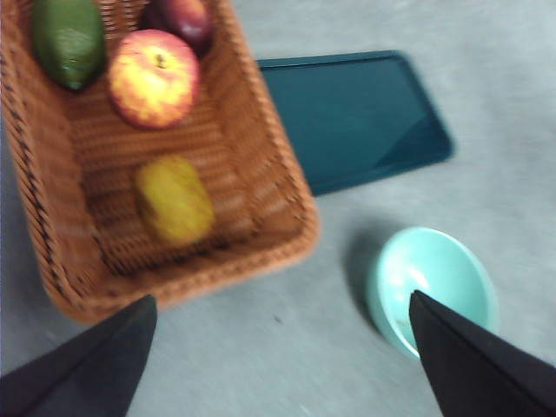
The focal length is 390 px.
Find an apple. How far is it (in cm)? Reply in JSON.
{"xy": [153, 71], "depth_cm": 29.5}
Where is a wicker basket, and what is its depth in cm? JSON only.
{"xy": [76, 154], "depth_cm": 32.0}
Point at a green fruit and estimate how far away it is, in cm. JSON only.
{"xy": [66, 26], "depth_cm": 29.8}
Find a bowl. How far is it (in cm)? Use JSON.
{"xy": [421, 258], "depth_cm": 40.7}
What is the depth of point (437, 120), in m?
0.502
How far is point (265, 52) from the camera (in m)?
0.444
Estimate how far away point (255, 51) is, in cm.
44.0
